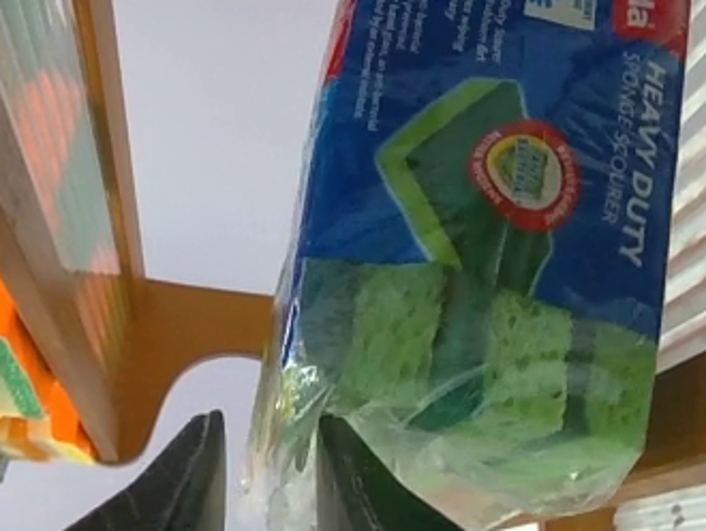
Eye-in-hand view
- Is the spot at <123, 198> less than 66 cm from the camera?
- Yes.
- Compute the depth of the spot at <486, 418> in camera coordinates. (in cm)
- Looks like 13.3 cm.
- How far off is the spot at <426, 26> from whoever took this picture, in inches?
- The depth is 5.9 in.
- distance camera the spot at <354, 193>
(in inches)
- Maybe 5.5 in.
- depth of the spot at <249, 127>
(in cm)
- About 66.3 cm from the camera.
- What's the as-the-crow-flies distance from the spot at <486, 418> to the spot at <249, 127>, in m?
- About 0.555 m.
